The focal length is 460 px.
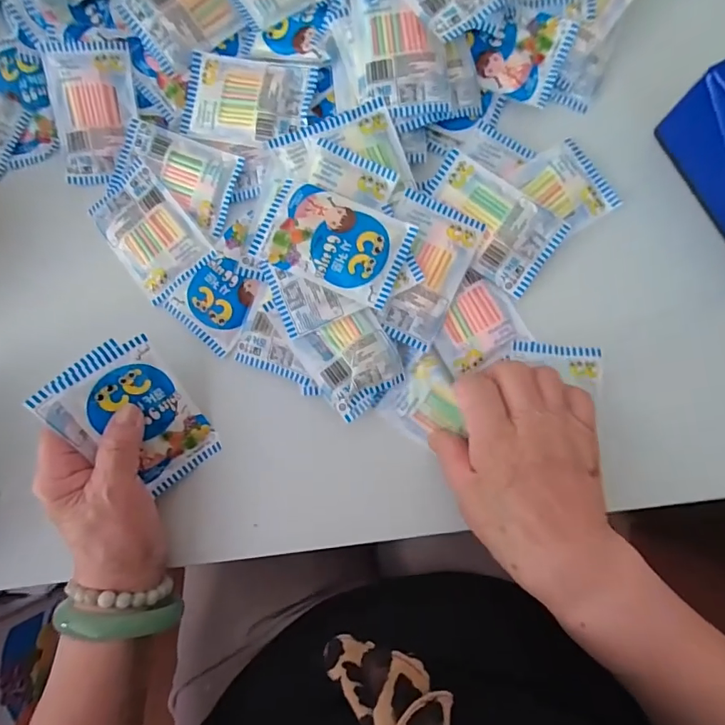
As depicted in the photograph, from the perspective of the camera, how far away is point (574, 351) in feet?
1.096

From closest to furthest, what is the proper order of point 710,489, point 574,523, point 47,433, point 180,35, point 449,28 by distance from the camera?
point 574,523, point 47,433, point 449,28, point 180,35, point 710,489

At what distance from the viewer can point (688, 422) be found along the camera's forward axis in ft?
2.074

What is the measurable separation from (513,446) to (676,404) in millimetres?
516

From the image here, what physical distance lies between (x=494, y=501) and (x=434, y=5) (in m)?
0.337

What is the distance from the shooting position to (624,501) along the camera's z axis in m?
0.673

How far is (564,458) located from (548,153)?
0.228 m

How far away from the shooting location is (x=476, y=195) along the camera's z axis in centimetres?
33.9

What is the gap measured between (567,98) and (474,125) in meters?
0.076

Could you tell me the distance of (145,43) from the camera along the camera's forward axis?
14.17 inches

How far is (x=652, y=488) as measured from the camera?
667mm

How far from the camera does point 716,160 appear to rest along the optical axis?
1.022 feet

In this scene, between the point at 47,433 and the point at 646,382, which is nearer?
the point at 47,433

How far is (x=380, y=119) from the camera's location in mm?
338

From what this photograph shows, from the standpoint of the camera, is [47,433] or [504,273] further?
[504,273]

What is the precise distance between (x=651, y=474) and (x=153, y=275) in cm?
69.4

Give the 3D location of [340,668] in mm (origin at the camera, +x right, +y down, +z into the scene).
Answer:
(-12, 163, 248)

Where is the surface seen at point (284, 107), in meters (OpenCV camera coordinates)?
(-0.059, -0.194, 0.353)

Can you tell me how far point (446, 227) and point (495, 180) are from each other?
5.3 cm

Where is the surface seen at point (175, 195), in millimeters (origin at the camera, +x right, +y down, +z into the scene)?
(-148, -131, 367)

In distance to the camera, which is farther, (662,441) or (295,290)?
(662,441)

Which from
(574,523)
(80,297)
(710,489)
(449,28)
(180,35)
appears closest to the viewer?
(574,523)

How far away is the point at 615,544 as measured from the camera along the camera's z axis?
267 millimetres
